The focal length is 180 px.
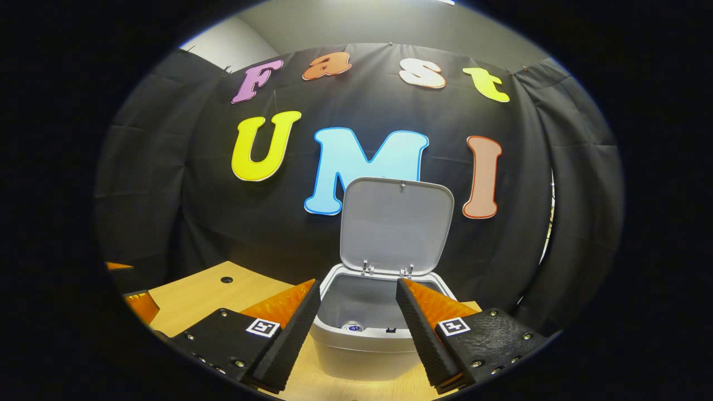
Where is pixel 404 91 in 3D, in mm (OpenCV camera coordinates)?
(155, -443, 474)

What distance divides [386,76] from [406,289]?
2.368 feet

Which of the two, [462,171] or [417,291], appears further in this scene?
[462,171]

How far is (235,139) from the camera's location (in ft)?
1.83

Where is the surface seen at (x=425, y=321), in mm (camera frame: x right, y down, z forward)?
(38, 75, 76)

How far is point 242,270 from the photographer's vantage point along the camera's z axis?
0.61 meters

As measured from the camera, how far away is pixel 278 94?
0.55 m

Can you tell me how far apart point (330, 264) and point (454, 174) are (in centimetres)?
50.0

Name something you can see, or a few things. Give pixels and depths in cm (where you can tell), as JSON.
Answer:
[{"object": "lid", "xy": [393, 225], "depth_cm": 28.3}, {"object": "pop can", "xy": [352, 327]}, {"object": "bin", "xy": [356, 348]}]

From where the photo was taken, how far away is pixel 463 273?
494 millimetres

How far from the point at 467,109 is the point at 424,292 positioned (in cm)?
64.7

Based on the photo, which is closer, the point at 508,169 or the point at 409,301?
the point at 409,301

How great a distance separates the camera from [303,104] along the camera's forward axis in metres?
0.53

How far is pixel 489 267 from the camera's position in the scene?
481 mm

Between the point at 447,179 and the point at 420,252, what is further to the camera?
the point at 447,179

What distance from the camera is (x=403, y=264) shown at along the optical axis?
0.30m

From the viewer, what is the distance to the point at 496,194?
45.2 centimetres

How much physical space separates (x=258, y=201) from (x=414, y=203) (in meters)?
0.53
